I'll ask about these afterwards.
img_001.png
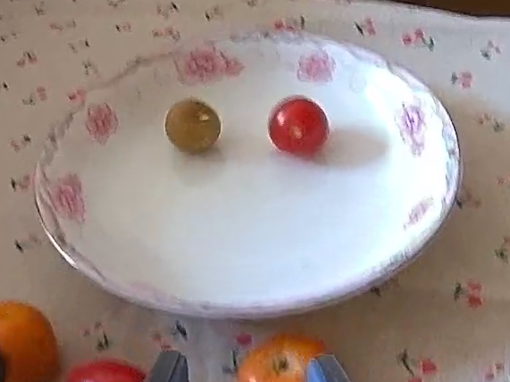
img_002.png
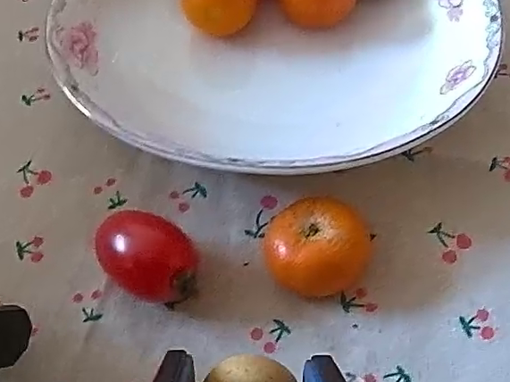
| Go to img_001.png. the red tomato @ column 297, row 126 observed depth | 30.7 cm. |
